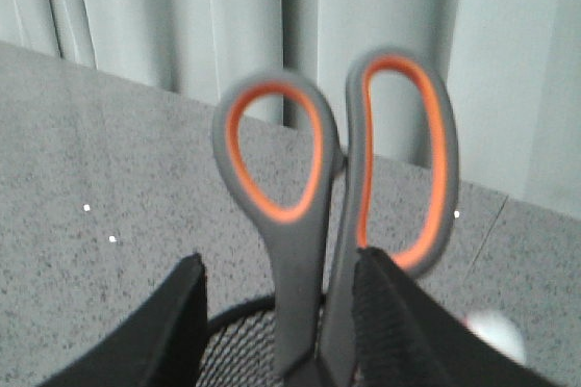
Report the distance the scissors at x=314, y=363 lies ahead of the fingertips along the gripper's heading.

0.9 in

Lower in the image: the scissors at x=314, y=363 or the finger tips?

the scissors at x=314, y=363

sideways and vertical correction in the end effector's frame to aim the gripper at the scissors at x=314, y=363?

right by 0.3 in / down by 1.7 in

